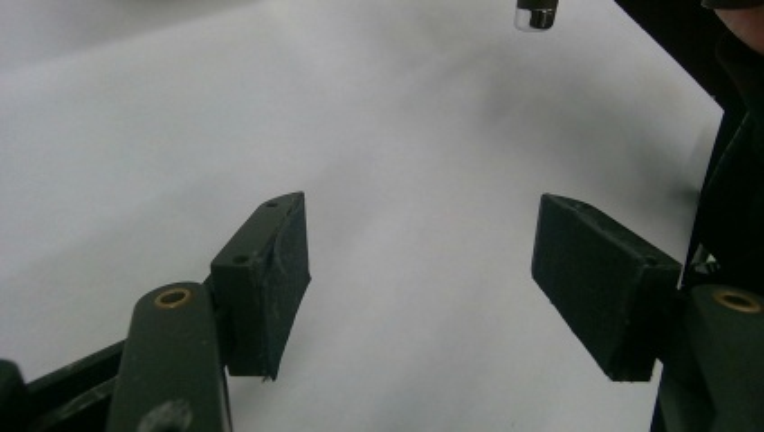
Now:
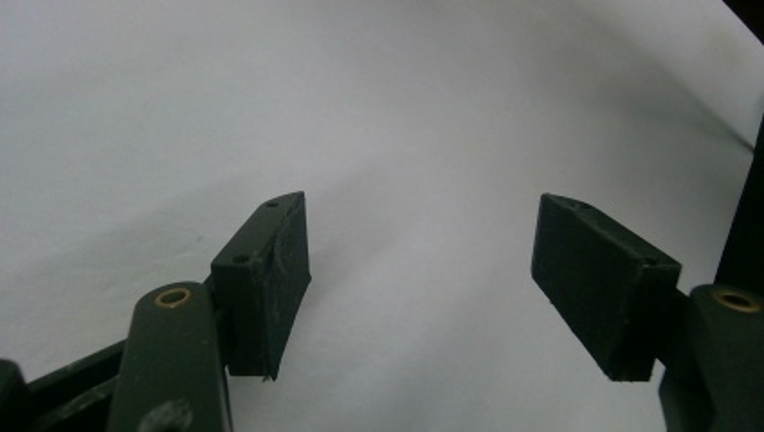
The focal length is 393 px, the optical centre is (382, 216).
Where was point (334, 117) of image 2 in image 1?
hidden
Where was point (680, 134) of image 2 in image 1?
[616, 209]
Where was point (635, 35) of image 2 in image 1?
[564, 97]
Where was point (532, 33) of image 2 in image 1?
[443, 119]
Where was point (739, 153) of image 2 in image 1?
[679, 217]
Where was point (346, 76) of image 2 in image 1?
[192, 233]
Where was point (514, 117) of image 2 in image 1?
[418, 238]
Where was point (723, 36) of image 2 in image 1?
[657, 82]
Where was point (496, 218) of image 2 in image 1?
[390, 386]
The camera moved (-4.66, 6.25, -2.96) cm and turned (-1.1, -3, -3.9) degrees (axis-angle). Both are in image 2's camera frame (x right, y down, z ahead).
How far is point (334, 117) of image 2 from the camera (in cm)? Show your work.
Same point in image 1: hidden, so can't triangulate
Depth by eye: about 16.6 cm
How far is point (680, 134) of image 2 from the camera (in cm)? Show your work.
Same point in image 1: (616, 209)
Lens distortion: small
Without the rotation = (616, 209) rotated by (1.1, 3, 3.9) degrees = (645, 218)
Shift in y = 218 - 134 = 84 px
Pixels from centre = 218 - 216 = 2 px
Depth = (focal length * move down - pixels from centre * move ahead) / shift = (393 * 6.25 - 2 * (-2.96)) / 84 = (2456.25 - (-5.92)) / 84 = 2462.17 / 84 = 29.3 cm
